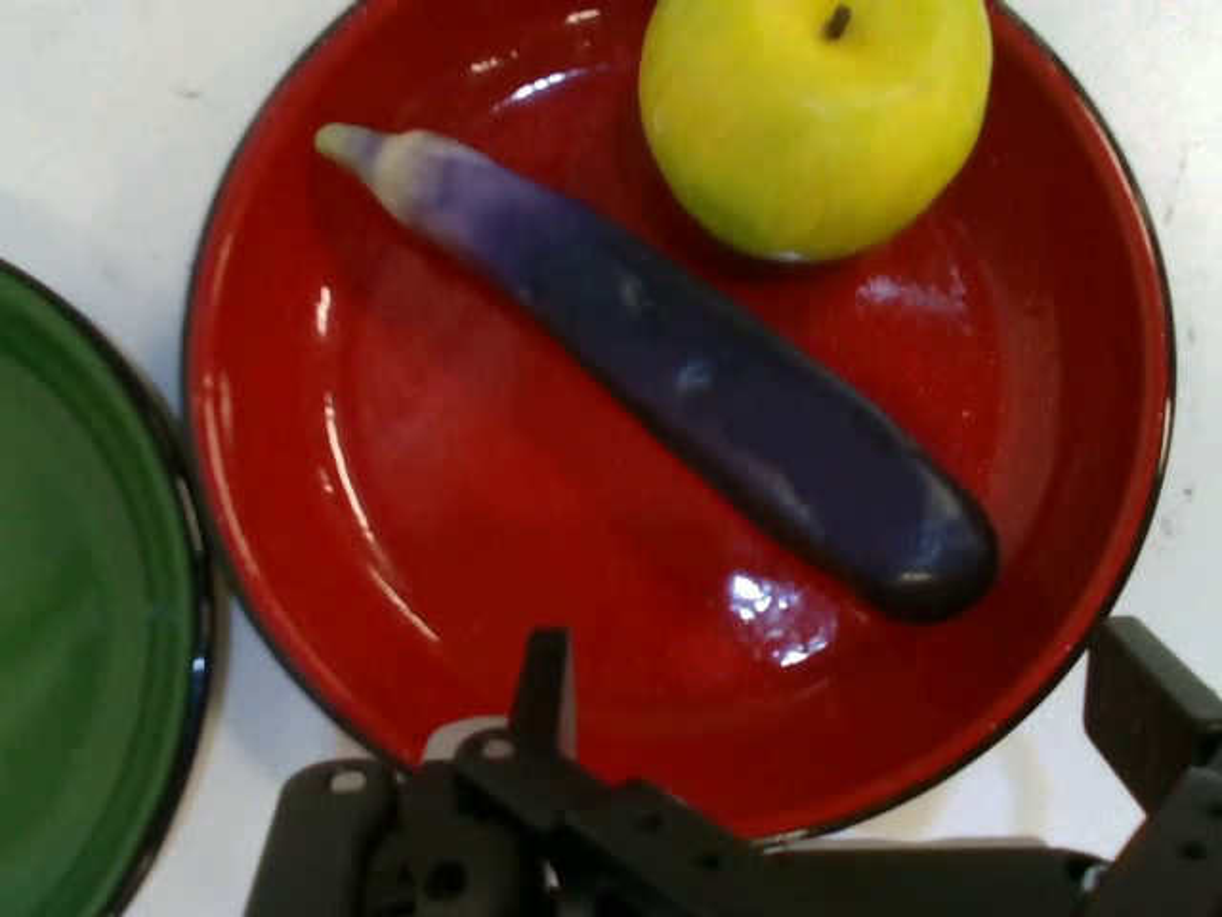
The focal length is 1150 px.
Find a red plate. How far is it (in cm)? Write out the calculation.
Position in the image: (480, 556)
Opposite edges: (189, 419), (1167, 419)
Size in the image = 1167 − 189 = 978 px
Actual size ≈ 24.0 cm
Distance from the camera = focal length × actual size / size in the image = 1150 × 24.0 / 978 = 28.2 cm
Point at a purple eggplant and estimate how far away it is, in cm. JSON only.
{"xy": [707, 383], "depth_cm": 28.4}
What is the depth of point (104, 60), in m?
0.341
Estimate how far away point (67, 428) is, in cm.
31.1
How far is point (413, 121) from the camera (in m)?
0.322
